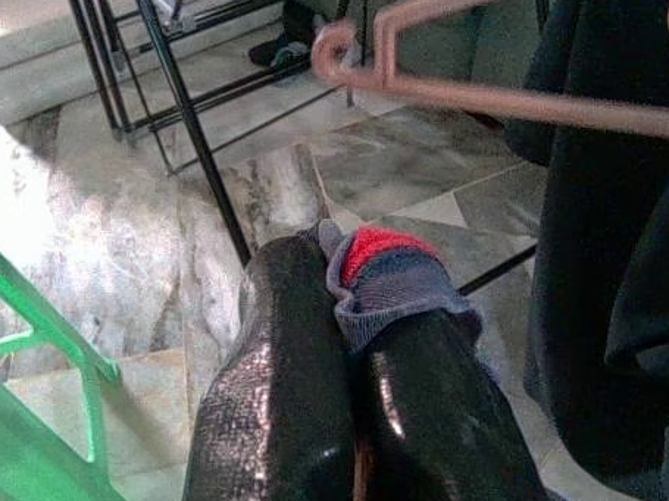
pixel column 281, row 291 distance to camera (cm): 7
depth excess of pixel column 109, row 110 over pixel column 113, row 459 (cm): 31
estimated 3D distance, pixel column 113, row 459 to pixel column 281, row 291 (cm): 84
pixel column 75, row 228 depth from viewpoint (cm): 109
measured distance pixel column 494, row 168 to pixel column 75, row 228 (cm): 79
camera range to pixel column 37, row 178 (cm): 118
